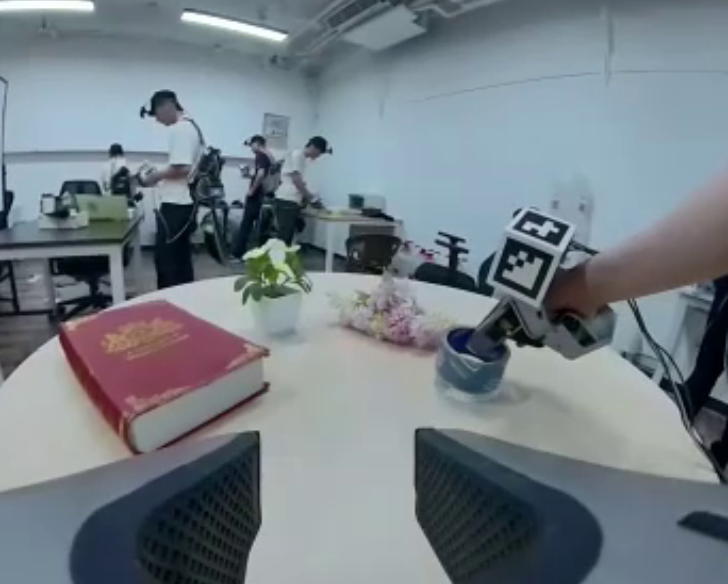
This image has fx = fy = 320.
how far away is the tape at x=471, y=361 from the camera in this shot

About 388 mm

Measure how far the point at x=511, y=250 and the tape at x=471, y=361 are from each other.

About 144 mm

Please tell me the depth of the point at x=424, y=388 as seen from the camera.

About 415 mm

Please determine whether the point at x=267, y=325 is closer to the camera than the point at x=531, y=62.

Yes

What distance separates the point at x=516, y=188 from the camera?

About 2708 mm

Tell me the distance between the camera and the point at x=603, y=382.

About 448 mm

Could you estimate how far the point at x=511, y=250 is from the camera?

About 328 mm

